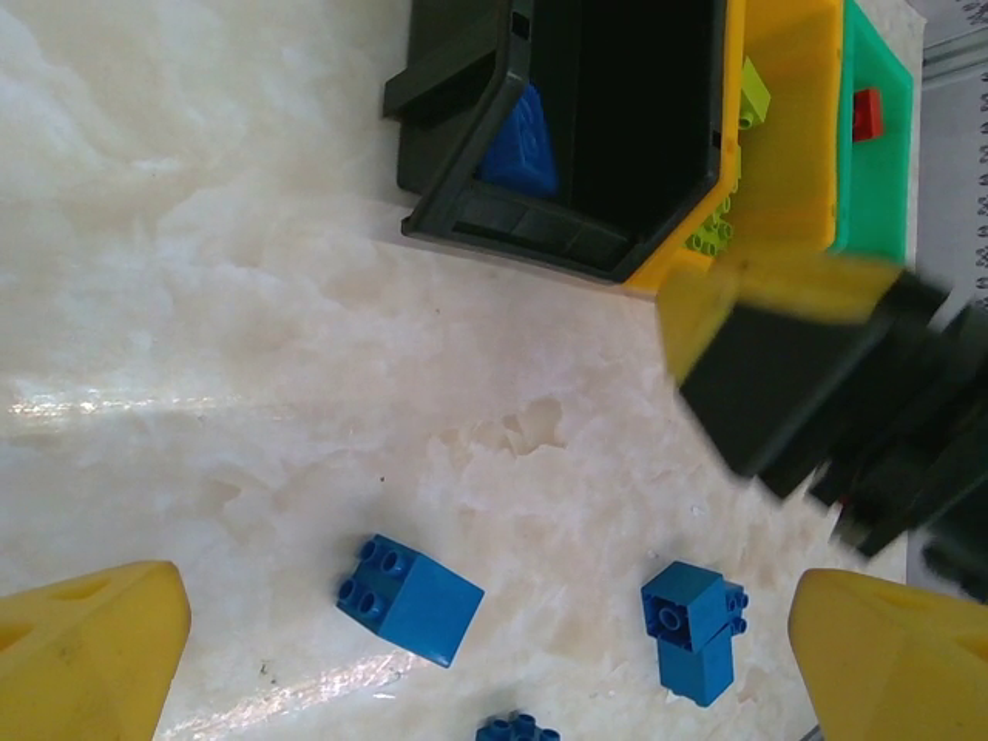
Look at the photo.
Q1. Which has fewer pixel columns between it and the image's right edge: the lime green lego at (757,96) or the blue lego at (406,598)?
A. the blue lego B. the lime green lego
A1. B

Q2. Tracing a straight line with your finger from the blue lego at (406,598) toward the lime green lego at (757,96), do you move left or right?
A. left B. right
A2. B

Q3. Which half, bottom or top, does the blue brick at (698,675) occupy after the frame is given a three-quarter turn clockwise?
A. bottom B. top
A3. B

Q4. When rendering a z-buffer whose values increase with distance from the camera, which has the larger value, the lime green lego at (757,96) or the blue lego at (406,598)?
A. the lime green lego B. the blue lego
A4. A

